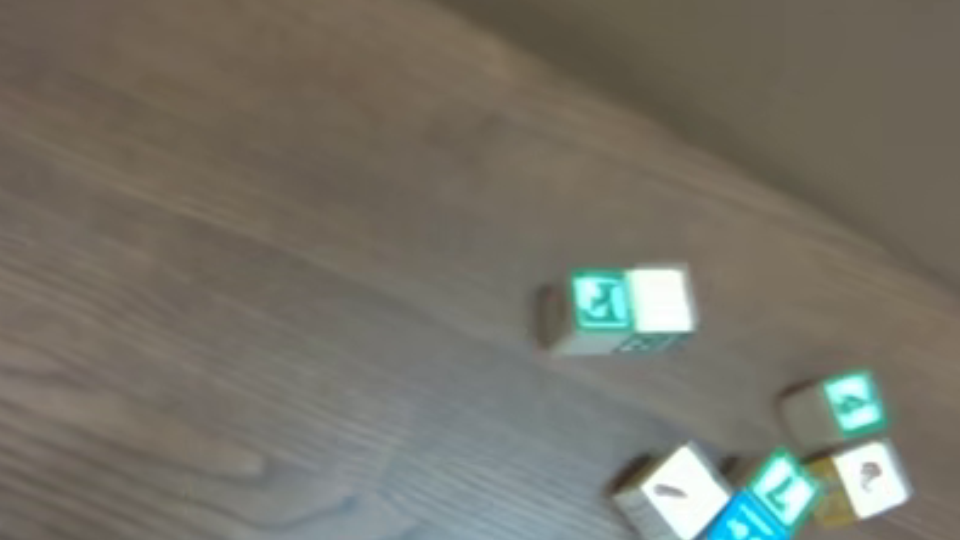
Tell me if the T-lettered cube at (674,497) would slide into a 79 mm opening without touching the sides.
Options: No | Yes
Yes

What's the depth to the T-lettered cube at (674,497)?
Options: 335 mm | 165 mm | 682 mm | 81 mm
335 mm

